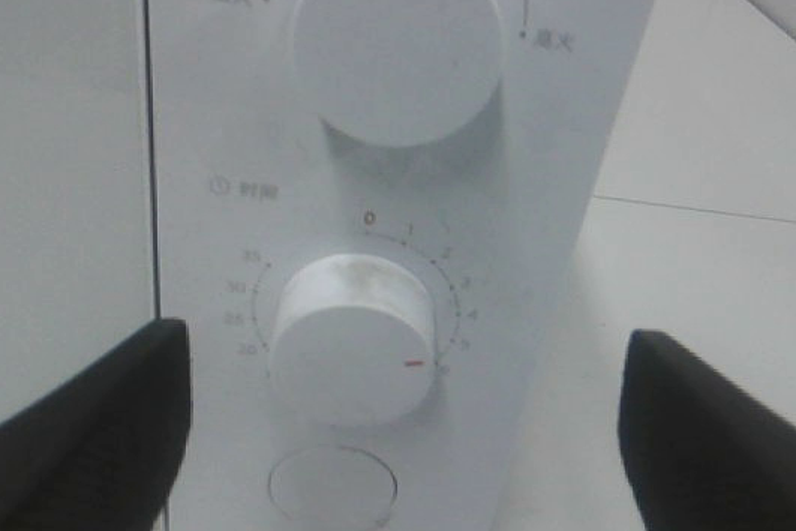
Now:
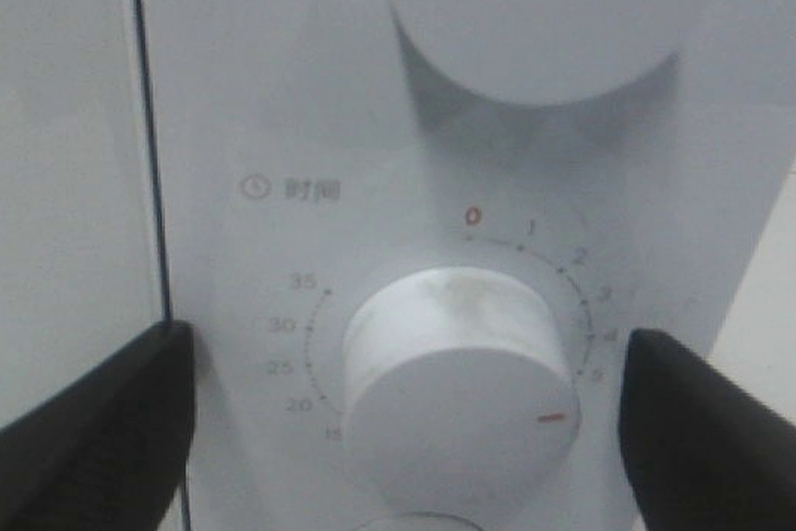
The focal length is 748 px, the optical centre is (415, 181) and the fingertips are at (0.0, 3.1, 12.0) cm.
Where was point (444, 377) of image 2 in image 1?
[337, 326]
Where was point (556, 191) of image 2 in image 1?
[427, 204]
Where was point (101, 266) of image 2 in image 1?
[112, 234]
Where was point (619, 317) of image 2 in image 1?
[477, 300]
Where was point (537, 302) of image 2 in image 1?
[415, 283]
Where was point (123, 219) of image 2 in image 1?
[129, 202]
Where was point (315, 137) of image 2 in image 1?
[260, 155]
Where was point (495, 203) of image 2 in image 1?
[384, 210]
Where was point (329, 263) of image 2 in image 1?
[269, 244]
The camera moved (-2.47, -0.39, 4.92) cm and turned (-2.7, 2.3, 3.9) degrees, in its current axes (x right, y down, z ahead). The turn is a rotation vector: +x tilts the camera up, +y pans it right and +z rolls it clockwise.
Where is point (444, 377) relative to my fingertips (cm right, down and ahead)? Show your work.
Match in image 1: (337, 326)
Lens distortion: small
With the camera's turn undone = (337, 326) rotated by (2.7, -2.3, -3.9) degrees = (316, 296)
Disparity in x = 316 - 444 = -128 px
Pixels from centre = 316 - 415 = -99 px
Depth = (focal length × move right - pixels from centre × move ahead) / disparity = (748 × (-2.47) - (-99) × 4.92) / (-128) = (-1847.56 - (-487.08)) / (-128) = -1360.48 / (-128) = 10.6 cm
Right of the camera = (x - centre x) × depth / focal length = (444 - 415) × 10.6 / 748 = 0.4 cm
Down from the camera = (y - centre y) × depth / focal length = (377 - 181) × 10.6 / 748 = 2.8 cm
Offset = (right, down, depth) - fingertips = (0.4, 2.8, 10.6) - (0.0, 3.1, 12.0) = (0.4, -0.3, -1.4) cm
Between the fingers? yes
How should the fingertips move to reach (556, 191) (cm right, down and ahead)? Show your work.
Match in image 1: (427, 204)
Lens distortion: small
With the camera's turn undone = (427, 204) rotated by (2.7, -2.3, -3.9) degrees = (397, 169)
Disparity in x = 397 - 556 = -159 px
Pixels from centre = 397 - 415 = -18 px
Depth = (focal length × move right - pixels from centre × move ahead) / disparity = (748 × (-2.47) - (-18) × 4.92) / (-159) = (-1847.56 - (-88.56)) / (-159) = -1759 / (-159) = 11.1 cm
Right of the camera = (x - centre x) × depth / focal length = (556 - 415) × 11.1 / 748 = 2.1 cm
Down from the camera = (y - centre y) × depth / focal length = (191 - 181) × 11.1 / 748 = 0.1 cm
Offset = (right, down, depth) - fingertips = (2.1, 0.1, 11.1) - (0.0, 3.1, 12.0) = (2.1, -3.0, -0.9) cm
Between the fingers? no
